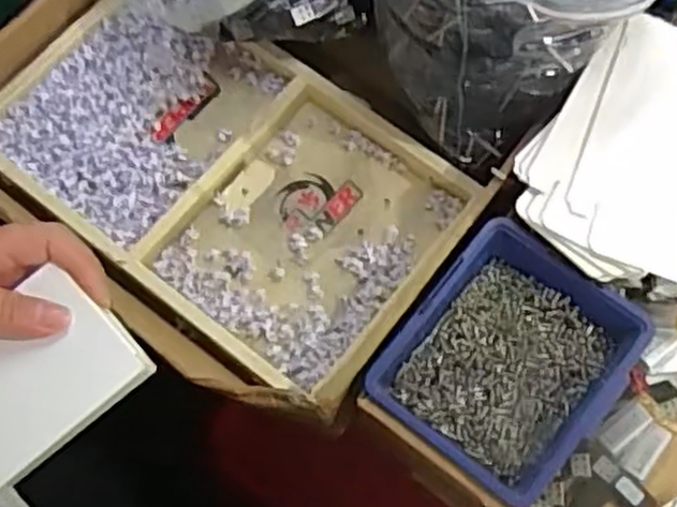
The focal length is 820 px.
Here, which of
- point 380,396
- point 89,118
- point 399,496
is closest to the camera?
point 380,396

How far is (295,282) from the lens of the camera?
0.564m

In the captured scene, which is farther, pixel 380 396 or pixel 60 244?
pixel 380 396

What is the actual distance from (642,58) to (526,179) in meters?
0.115

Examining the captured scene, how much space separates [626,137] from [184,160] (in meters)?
0.306

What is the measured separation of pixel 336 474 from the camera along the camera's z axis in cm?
83.0

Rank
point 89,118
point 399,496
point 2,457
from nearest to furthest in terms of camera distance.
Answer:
point 2,457
point 89,118
point 399,496

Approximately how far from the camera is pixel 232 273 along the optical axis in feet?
1.859

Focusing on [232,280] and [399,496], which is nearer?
[232,280]

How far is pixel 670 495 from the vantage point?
496mm

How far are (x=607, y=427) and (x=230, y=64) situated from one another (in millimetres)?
379

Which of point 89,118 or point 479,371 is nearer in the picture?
point 479,371

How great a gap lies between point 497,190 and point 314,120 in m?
0.155

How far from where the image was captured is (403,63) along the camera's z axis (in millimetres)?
543

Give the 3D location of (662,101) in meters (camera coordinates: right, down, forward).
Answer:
(0.204, -0.096, 0.507)

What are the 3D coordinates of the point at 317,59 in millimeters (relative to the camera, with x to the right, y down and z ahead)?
(-16, -148, 633)

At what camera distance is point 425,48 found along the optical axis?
1.698ft

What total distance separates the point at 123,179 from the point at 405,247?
206 mm

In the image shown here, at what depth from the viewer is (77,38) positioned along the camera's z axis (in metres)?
0.630

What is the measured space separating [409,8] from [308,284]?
0.630 ft

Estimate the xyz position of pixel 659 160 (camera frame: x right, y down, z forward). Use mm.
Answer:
(197, -57, 492)

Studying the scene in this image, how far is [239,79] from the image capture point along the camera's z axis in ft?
2.055

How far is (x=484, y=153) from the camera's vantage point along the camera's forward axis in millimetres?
559
